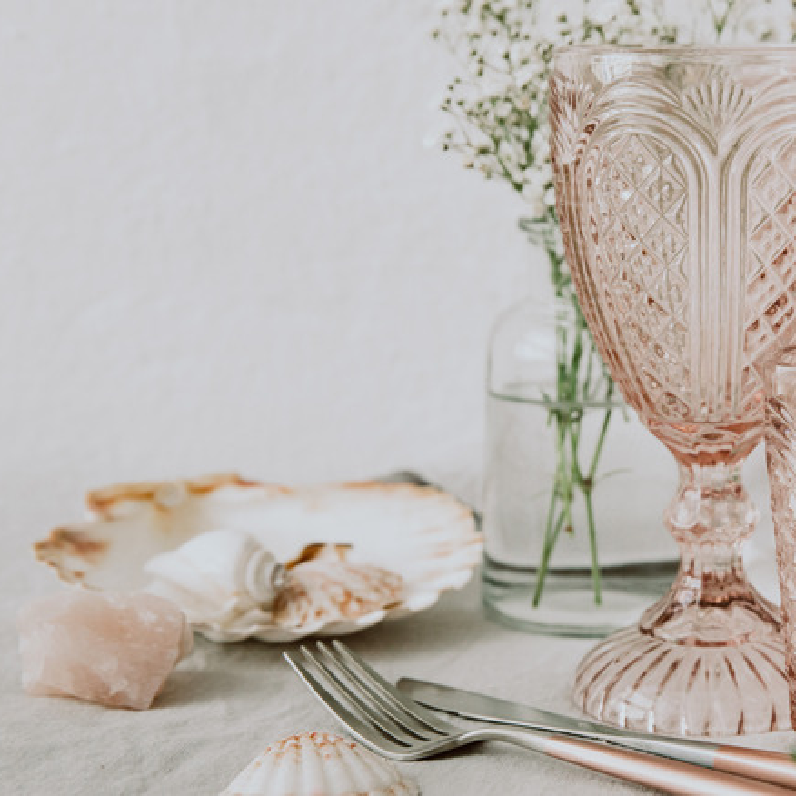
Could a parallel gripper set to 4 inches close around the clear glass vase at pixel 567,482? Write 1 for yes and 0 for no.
1
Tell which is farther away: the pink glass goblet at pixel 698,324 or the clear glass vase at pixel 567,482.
clear glass vase
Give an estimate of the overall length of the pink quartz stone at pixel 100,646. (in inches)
1.8
